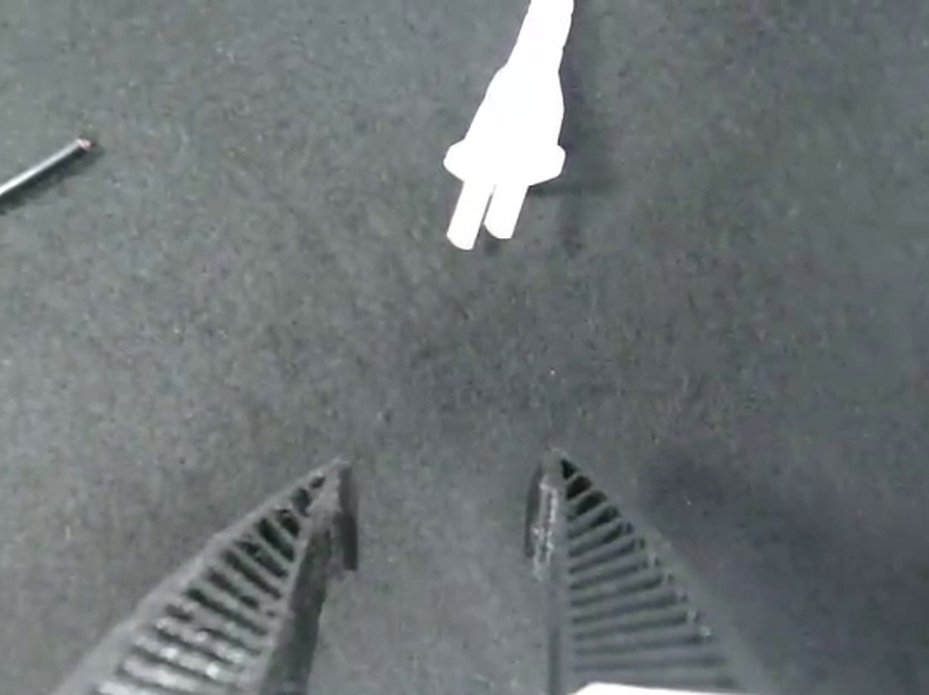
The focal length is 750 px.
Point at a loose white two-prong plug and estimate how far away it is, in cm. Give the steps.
Location: (509, 131)
Edges: (457, 247), (562, 55)
Apparent size = √((562 - 457)² + (247 - 55)²) = 219 px
Physical size ≈ 4.2 cm
Depth = focal length · physical size / apparent size = 750 · 4.2 / 219 = 14.4 cm
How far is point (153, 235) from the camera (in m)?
0.165
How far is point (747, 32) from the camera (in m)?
0.145
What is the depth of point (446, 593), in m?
0.151
